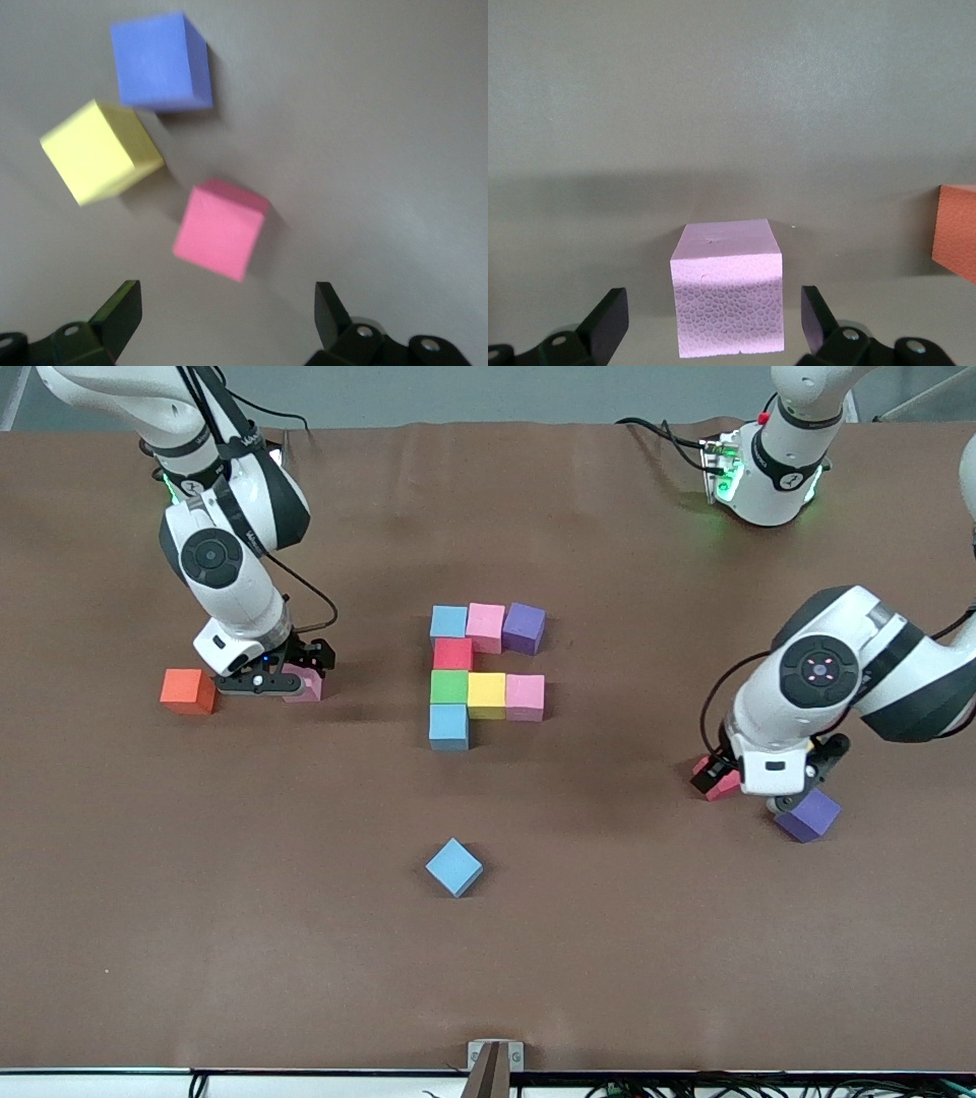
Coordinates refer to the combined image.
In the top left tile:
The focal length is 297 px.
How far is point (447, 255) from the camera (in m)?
0.27
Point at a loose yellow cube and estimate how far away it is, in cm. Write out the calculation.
Location: (100, 151)
Edge pixels: (61, 176), (141, 124)
Span in the image = sqrt((141 - 61)^2 + (176 - 124)^2) = 95 px
Physical span: about 8.3 cm
Depth = focal length * physical span / span in the image = 297 * 8.3 / 95 = 25.9 cm
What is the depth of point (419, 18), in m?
0.25
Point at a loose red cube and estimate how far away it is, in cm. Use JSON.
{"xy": [222, 229], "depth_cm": 23.4}
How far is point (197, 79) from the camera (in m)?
0.24
